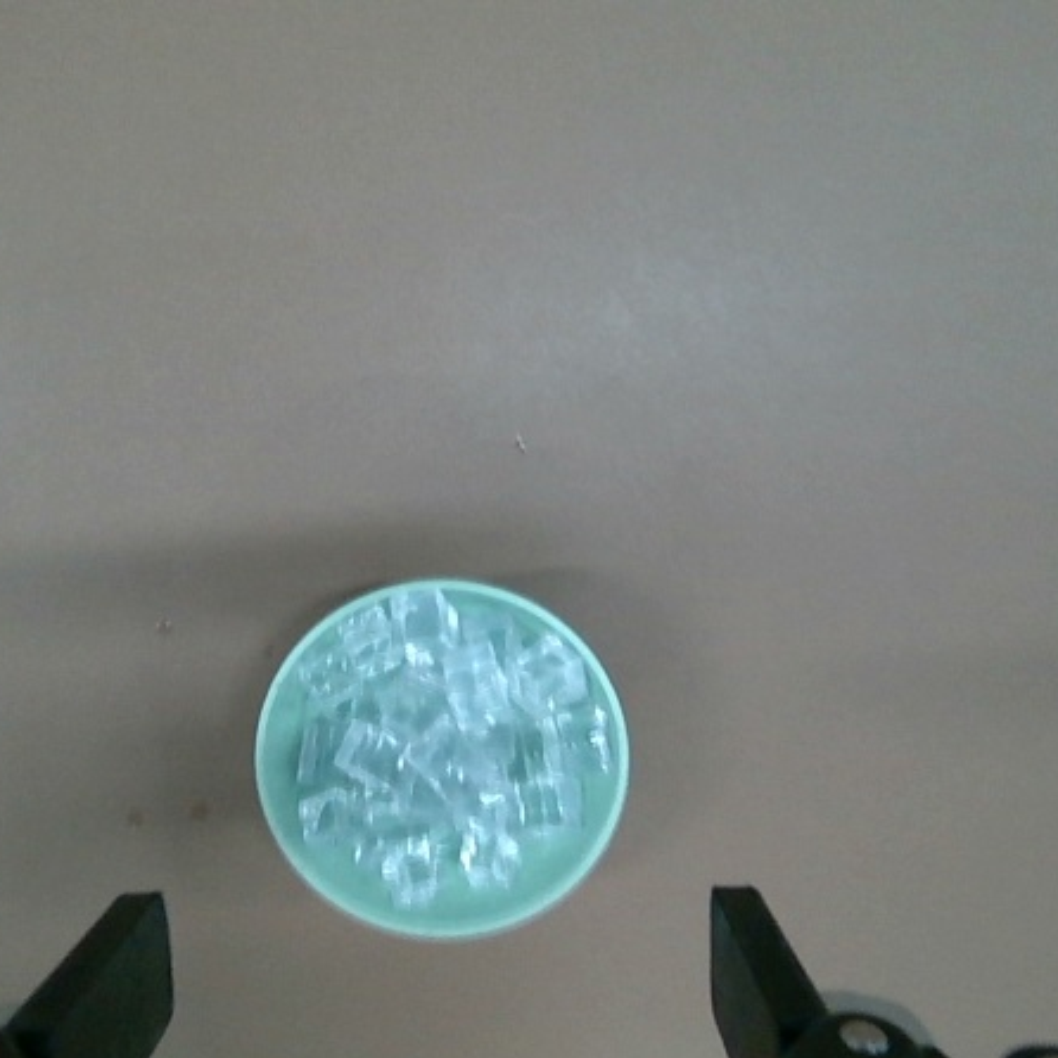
Question: Answer false or true: the green bowl @ <556, 867> would be the longer one if set beside the ice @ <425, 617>.
Answer: true

Question: Would a photo of the green bowl @ <556, 867> taken from the same distance as one of the ice show it larger?
Answer: yes

